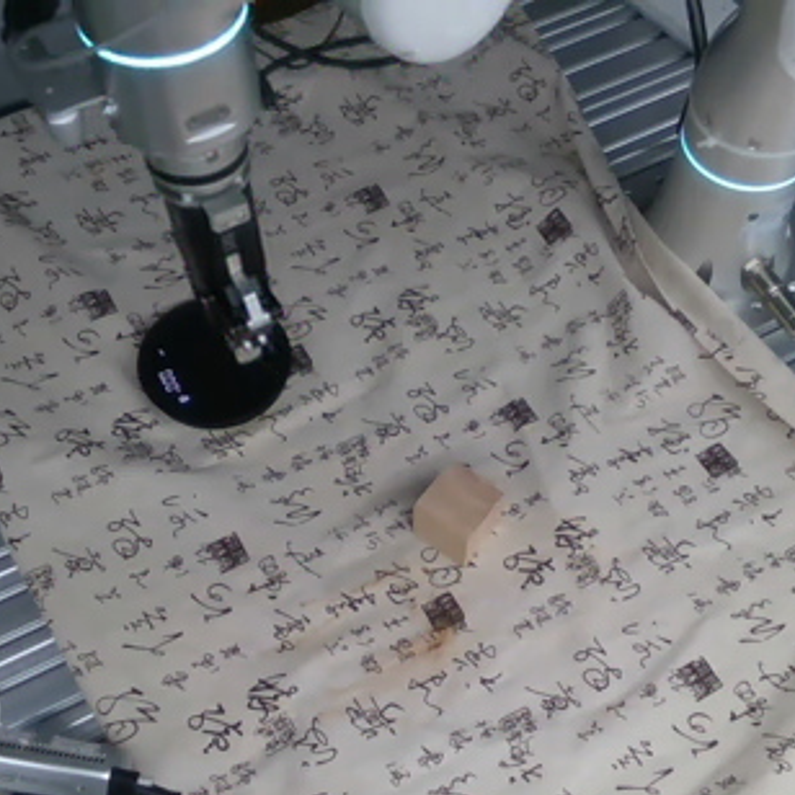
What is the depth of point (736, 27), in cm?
96.7
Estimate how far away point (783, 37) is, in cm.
92.1
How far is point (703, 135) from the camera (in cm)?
106.0
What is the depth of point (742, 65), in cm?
97.8
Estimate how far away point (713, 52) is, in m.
1.012
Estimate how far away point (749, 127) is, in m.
1.017
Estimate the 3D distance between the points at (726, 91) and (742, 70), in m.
0.028
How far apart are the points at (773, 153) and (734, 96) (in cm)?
6.7
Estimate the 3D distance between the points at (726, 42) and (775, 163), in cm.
12.0
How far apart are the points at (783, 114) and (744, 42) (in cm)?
7.2
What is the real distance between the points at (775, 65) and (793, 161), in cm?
12.1
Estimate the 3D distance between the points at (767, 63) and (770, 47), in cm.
1.7
